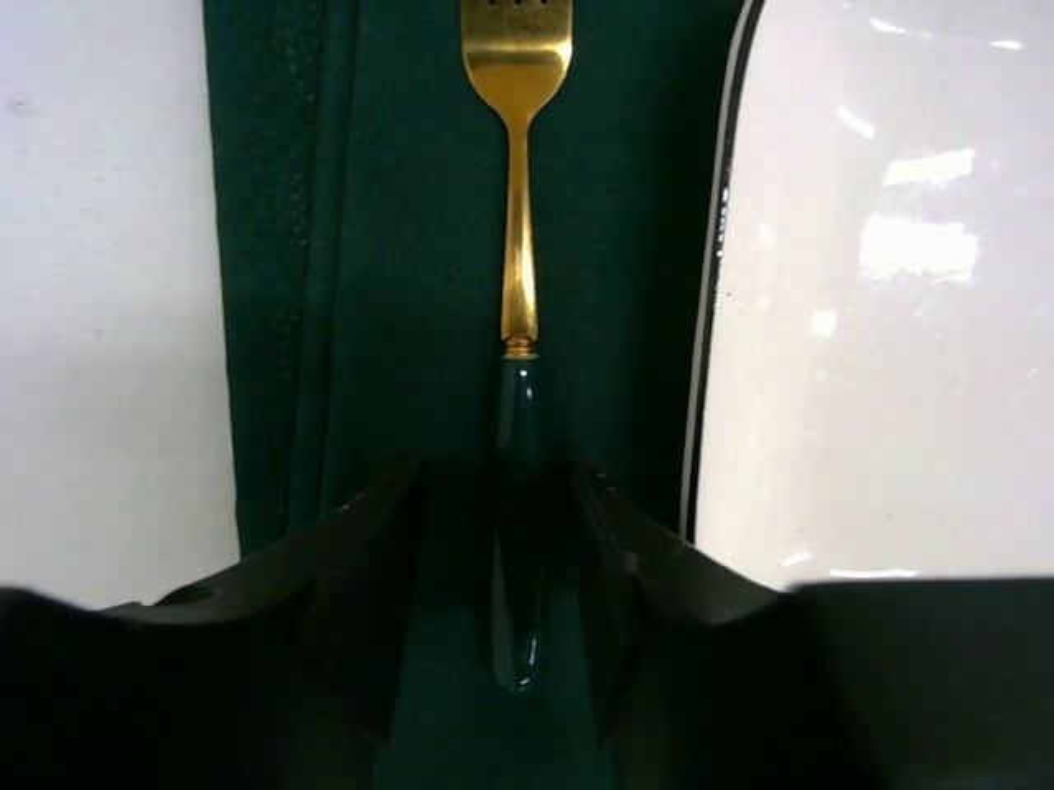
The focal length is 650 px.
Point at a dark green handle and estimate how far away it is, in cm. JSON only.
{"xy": [517, 591], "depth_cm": 15.6}
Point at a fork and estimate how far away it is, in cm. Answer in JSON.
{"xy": [514, 40], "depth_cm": 13.8}
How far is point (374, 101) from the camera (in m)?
0.139
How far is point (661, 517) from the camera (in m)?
0.157
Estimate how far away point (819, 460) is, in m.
0.143
